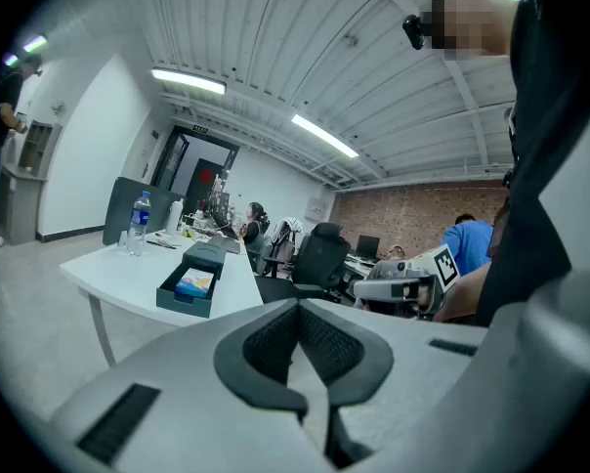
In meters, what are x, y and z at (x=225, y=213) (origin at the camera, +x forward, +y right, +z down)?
(1.323, -0.667, -0.216)

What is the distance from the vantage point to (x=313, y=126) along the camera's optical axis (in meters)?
1.75

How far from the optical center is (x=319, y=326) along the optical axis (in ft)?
0.26

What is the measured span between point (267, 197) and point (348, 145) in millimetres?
2378

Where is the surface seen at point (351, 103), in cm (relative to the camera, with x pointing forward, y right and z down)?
(150.5, 76.2, -182.1)

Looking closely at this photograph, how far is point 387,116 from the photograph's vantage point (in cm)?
148.7

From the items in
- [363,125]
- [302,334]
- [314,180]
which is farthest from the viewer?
[314,180]

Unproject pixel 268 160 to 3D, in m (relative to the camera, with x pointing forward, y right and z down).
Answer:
(3.556, -0.710, -1.978)

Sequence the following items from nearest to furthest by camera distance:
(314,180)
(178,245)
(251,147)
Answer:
(178,245), (251,147), (314,180)

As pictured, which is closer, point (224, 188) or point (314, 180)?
point (224, 188)

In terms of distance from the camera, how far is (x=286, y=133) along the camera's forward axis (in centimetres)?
260.7

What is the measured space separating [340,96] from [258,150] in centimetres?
252.4

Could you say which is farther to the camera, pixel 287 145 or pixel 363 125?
pixel 287 145

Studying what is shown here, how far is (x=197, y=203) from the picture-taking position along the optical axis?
134.2 centimetres

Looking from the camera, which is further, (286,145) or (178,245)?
(286,145)

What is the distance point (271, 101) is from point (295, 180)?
7.631 feet

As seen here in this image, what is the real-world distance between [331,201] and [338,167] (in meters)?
1.31

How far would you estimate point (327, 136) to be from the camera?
1.88 meters

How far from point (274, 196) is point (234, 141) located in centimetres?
176.2

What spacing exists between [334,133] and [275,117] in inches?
46.39

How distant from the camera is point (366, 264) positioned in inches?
94.00

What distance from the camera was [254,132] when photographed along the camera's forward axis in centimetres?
277.9

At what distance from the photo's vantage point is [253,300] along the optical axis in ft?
1.48
